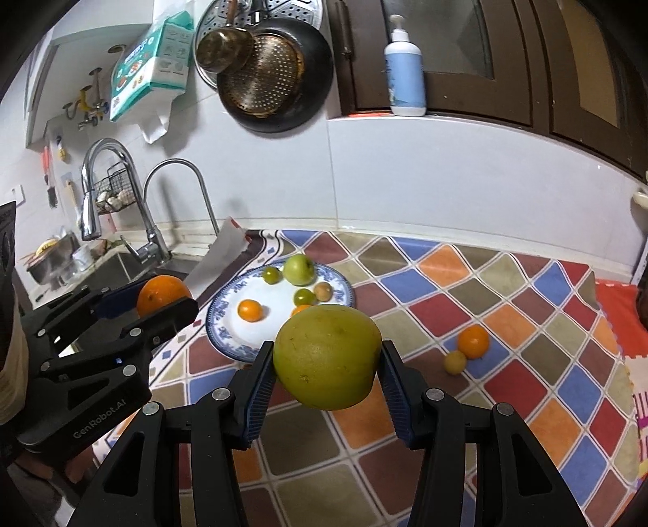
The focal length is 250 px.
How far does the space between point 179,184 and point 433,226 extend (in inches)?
24.21

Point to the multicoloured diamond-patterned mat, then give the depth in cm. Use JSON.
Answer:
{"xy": [506, 308], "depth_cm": 30.0}

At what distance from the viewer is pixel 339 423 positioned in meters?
0.213

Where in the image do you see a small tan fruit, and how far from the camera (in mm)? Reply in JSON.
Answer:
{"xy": [323, 291], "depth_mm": 352}

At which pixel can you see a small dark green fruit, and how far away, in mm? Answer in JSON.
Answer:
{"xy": [271, 275], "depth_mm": 402}

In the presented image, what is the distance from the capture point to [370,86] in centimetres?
34.6

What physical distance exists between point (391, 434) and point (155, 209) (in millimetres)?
829

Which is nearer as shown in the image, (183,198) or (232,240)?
(232,240)

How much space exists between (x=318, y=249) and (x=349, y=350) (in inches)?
15.29

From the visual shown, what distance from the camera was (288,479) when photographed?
168 mm

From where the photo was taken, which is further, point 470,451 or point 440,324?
point 440,324

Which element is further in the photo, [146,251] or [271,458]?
[146,251]

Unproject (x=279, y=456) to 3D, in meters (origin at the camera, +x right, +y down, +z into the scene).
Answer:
(-0.045, 0.165, 0.187)

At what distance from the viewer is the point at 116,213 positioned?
774 millimetres

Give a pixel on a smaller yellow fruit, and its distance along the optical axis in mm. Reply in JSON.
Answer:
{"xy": [455, 362], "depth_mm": 231}

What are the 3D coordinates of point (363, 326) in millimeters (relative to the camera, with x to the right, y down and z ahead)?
(14, 19, 98)

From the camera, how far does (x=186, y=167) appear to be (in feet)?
1.649

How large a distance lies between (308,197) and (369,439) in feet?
1.330

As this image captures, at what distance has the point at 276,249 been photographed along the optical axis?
1.667 ft

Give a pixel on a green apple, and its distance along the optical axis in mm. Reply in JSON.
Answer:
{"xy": [299, 268], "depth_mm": 375}

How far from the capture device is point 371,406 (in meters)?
0.224

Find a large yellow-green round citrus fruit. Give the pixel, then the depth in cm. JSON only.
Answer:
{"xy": [327, 357], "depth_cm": 9.0}

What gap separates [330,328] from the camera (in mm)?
95
